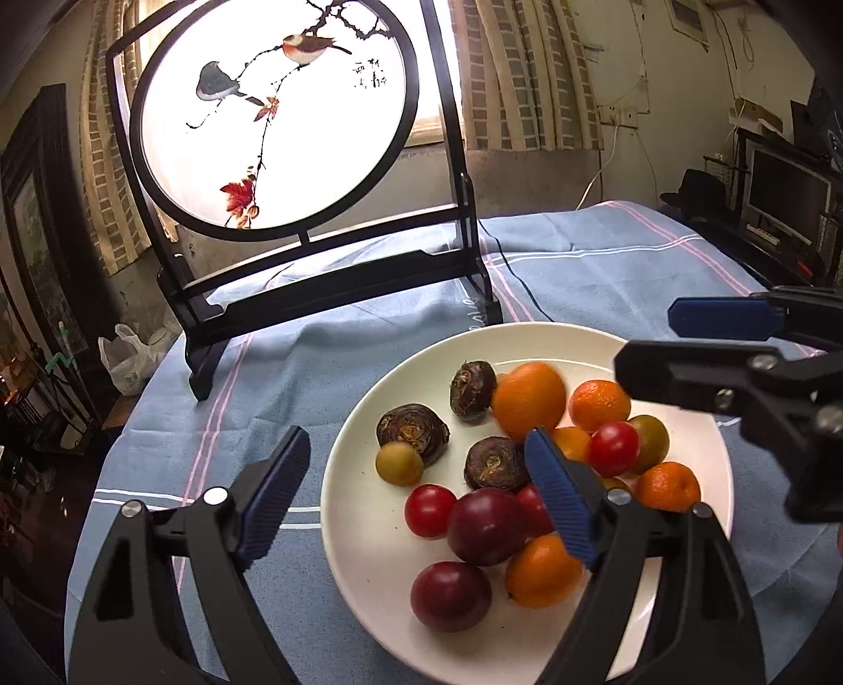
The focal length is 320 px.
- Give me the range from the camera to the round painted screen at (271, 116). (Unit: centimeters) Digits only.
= 22.5
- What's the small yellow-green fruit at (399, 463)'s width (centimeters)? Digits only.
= 3.0
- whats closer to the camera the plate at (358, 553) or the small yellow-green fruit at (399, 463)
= plate
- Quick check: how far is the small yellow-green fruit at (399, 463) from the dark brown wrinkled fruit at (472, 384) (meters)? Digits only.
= 0.070
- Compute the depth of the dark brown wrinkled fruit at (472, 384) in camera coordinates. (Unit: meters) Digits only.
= 0.210
